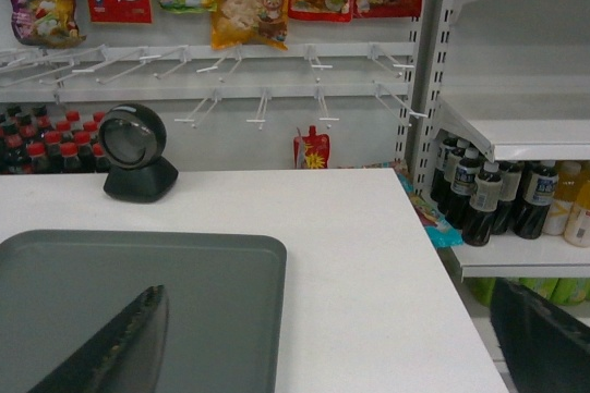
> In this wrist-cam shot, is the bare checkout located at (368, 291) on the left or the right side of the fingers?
right
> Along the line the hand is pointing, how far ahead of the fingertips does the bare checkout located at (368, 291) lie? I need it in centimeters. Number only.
28.8
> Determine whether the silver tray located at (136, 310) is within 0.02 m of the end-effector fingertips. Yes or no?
no
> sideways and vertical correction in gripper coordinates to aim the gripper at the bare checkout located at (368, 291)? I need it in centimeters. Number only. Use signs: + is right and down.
7.4, 25.8
